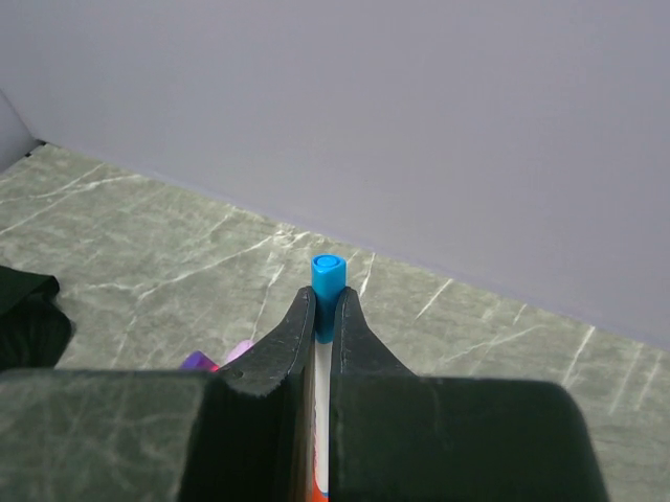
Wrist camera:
**For this image, is the surface at (309, 455) less than 2 in away from the camera?**
No

**Tell me the distance between the camera and the surface at (302, 363). In inches, please. Tell me briefly.**
Roughly 3.3 in.

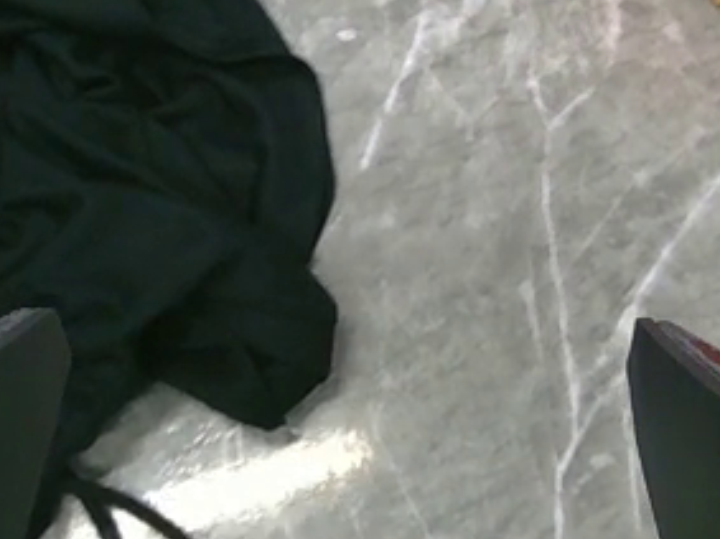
**For this image, is the surface at (678, 225) less than 8 in away from the camera?**
No

**Tell me the distance between the camera and the surface at (588, 240). In inches, please. Tell me briefly.**
Roughly 16.5 in.

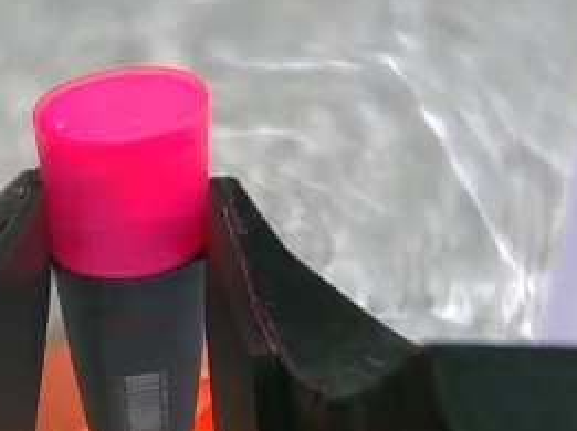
**For this image, is the surface at (370, 330) less than 1 in away from the camera?**
No

**Tell me the distance between the camera and the surface at (164, 295). In inches, please. Tell me briefly.**
Roughly 5.5 in.

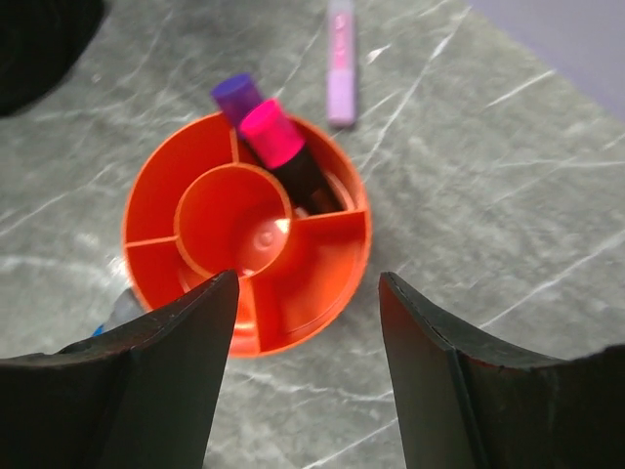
**For this image, is the surface at (485, 51) less than 6.6 in away from the camera?**
No

**Tell me the distance between the camera and the surface at (350, 116). In inches, please. Tell me briefly.**
Roughly 12.4 in.

